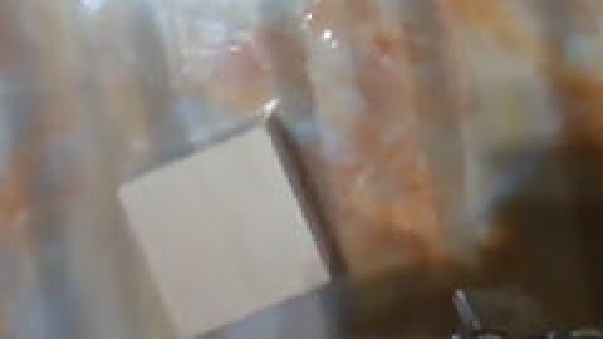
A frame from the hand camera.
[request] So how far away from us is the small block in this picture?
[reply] approx. 33.3 cm
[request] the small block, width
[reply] approx. 4.8 cm
